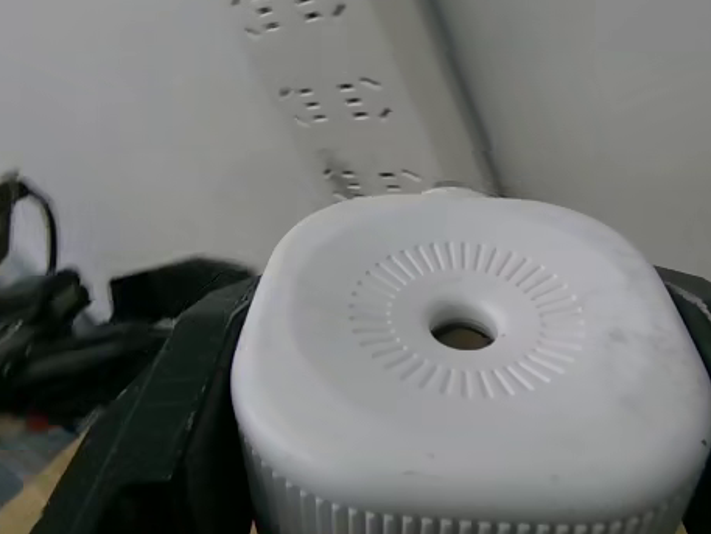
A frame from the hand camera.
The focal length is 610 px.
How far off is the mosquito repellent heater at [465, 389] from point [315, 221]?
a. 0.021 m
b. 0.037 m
b. 0.037 m
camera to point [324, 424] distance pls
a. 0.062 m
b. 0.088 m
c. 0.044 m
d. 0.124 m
a. 0.062 m
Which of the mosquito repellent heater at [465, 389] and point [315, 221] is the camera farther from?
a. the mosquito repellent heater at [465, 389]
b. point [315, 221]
b. point [315, 221]
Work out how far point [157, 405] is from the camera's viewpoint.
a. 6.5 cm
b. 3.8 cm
a. 6.5 cm
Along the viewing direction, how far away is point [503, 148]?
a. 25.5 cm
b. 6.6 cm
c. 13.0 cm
a. 25.5 cm
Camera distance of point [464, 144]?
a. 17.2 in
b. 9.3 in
b. 9.3 in
